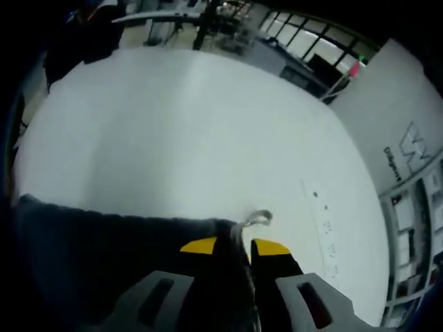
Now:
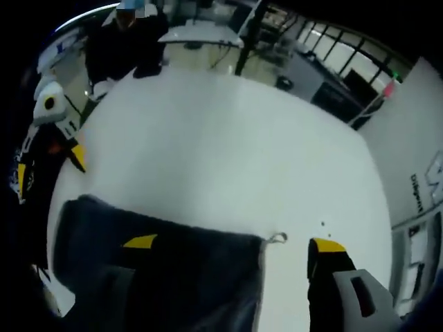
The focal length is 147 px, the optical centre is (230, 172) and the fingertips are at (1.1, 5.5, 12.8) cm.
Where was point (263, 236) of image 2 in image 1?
[234, 218]
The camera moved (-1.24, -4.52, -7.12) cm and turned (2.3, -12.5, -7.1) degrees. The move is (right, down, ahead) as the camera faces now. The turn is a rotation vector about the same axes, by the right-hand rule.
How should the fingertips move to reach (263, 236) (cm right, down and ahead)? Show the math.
Match in image 1: (234, 218)
Lens distortion: small
With the camera's turn undone = (234, 218) rotated by (-2.3, 12.5, 7.1) degrees = (261, 228)
Parallax in y = 228 - 236 = -8 px, too small to triangulate
Depth by eye ≈ 21.8 cm
Right of the camera ≈ 5.3 cm
Down from the camera ≈ 10.3 cm
From the fingertips = (right, down, depth) - fingertips = (5.3, 10.3, 21.8) - (1.1, 5.5, 12.8) = (4.2, 4.8, 9.0) cm
If I closed now, would that point be between the fingertips? no
